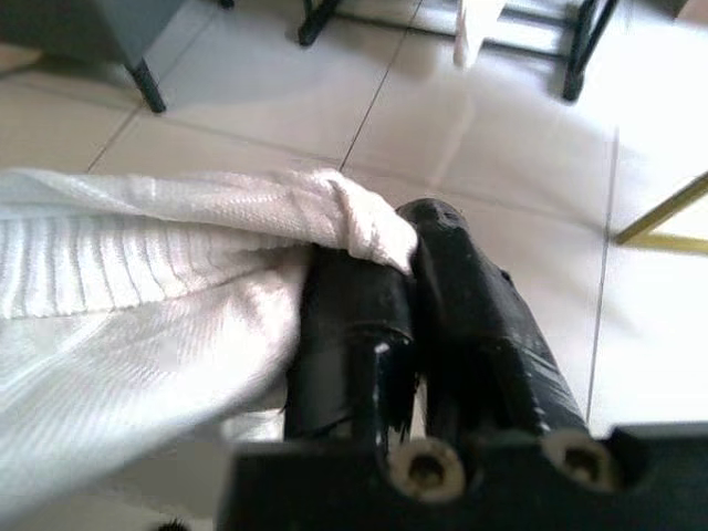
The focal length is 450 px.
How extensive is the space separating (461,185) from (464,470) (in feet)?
2.917

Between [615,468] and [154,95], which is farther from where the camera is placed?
[154,95]

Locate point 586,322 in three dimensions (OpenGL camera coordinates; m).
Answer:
(0.403, -0.106, -0.773)

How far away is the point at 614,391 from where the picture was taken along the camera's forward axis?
28.20 inches

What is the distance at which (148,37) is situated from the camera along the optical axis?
3.065ft

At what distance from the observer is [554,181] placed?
0.905m

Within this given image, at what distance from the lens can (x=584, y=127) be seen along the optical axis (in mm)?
971

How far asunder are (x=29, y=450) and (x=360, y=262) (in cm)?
8.1

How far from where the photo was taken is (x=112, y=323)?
2.86 inches

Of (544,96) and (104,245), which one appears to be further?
(544,96)

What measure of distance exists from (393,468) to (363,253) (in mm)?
30

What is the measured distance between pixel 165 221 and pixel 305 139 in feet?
3.106

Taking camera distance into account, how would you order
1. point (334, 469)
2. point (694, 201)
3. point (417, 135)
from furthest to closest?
point (417, 135) → point (694, 201) → point (334, 469)

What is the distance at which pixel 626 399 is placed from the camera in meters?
0.709

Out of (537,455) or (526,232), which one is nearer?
(537,455)

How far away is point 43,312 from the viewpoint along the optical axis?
7.4 cm

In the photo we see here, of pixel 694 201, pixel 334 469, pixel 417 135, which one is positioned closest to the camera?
pixel 334 469

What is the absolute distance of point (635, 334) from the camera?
760 mm

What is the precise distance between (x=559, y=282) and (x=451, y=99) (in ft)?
1.595

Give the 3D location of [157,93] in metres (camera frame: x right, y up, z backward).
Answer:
(-0.451, 0.384, -1.019)

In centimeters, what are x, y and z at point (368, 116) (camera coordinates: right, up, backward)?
(3.2, 32.5, -100.6)

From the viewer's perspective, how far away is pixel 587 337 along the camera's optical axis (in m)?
0.761

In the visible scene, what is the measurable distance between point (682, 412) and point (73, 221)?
872 millimetres
